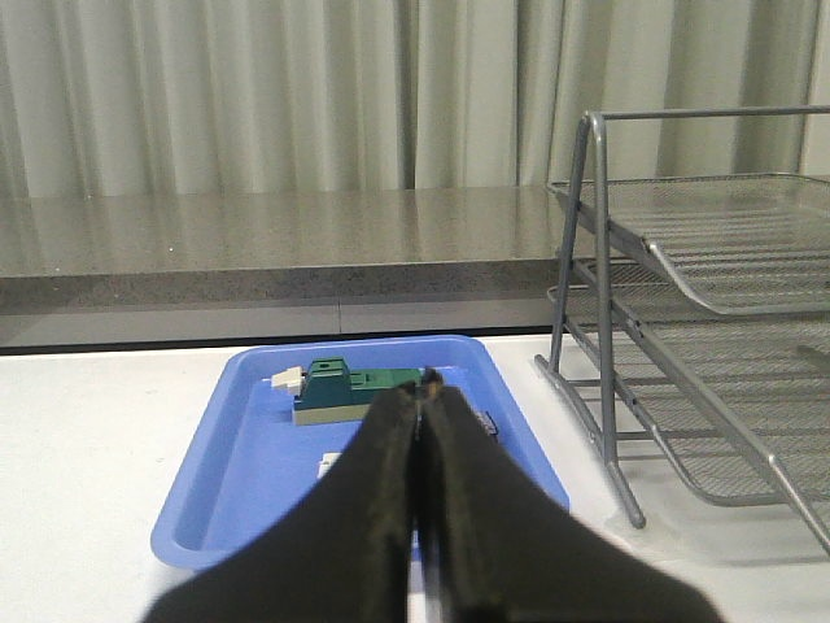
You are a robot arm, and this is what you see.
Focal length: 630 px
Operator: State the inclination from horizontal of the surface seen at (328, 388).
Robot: 87°
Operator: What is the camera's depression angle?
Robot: 20°
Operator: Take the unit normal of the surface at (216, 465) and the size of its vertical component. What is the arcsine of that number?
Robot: 28°
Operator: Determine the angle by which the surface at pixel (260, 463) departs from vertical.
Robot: 88°
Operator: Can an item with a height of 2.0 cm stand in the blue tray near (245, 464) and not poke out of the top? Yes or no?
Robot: yes
